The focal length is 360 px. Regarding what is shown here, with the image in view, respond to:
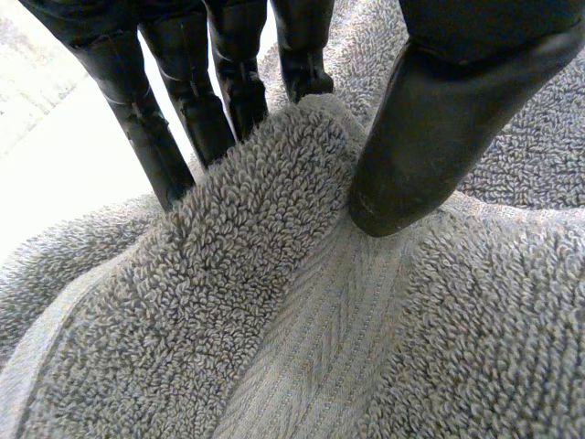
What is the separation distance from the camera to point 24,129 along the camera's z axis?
19.68 inches

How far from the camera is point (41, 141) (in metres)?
0.459

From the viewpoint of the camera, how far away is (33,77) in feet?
1.628

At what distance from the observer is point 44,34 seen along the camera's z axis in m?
0.496

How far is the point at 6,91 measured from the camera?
0.478 meters

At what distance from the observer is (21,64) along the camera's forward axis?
1.587 feet

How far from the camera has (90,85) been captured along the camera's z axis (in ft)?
1.672

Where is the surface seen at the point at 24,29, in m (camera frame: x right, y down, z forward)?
(-0.362, -0.259, 0.479)

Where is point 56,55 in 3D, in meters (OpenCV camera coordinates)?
(-0.341, -0.240, 0.510)

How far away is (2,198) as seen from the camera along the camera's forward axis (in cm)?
40.6

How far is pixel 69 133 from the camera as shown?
0.431 m
